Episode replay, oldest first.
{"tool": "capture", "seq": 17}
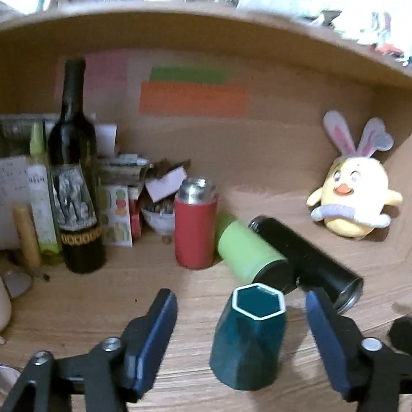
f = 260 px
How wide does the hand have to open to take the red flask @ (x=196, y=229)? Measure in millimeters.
58
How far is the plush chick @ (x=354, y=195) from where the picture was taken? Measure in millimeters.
483
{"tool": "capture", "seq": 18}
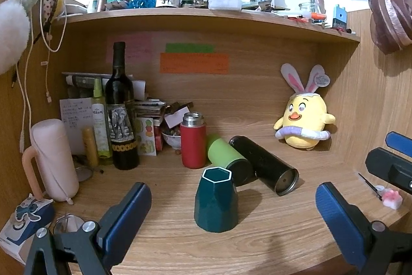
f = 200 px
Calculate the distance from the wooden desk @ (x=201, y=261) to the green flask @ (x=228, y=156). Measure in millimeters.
228
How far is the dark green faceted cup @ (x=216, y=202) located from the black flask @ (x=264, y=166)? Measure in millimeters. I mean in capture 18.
161
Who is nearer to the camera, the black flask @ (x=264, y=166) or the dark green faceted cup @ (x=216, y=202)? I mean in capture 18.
dark green faceted cup
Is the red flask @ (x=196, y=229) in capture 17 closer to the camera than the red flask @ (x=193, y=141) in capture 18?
yes
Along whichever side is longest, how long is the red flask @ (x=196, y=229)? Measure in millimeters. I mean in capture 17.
137
